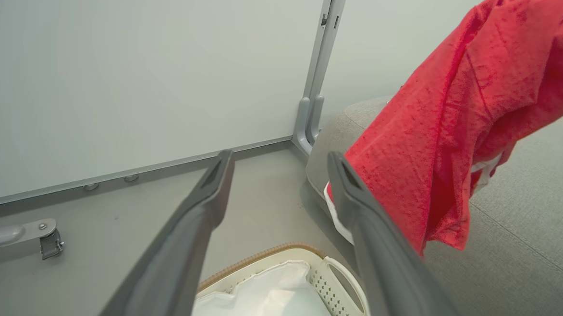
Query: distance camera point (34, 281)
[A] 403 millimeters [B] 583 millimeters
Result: [A]
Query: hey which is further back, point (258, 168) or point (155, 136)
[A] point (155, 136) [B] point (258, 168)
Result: [B]
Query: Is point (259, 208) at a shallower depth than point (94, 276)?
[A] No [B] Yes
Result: [A]
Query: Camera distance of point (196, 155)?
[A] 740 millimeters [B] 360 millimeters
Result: [A]
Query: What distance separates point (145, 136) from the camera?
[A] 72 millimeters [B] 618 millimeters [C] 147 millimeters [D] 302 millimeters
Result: [B]
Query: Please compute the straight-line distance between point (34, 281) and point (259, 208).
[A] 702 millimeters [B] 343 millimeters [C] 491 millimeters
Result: [C]
